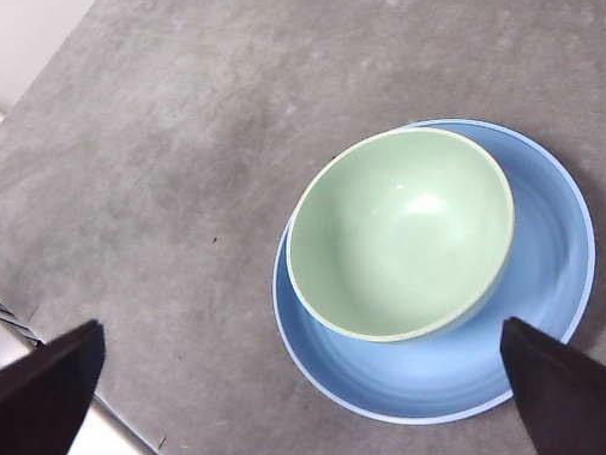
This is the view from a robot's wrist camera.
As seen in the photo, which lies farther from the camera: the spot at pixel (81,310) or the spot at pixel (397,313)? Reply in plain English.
Between the spot at pixel (81,310) and the spot at pixel (397,313), the more distant from the lens is the spot at pixel (81,310).
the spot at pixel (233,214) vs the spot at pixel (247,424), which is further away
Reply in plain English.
Measured from the camera, the farther of the spot at pixel (233,214) and the spot at pixel (247,424) is the spot at pixel (233,214).
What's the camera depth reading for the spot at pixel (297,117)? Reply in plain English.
The spot at pixel (297,117) is at a depth of 0.474 m.
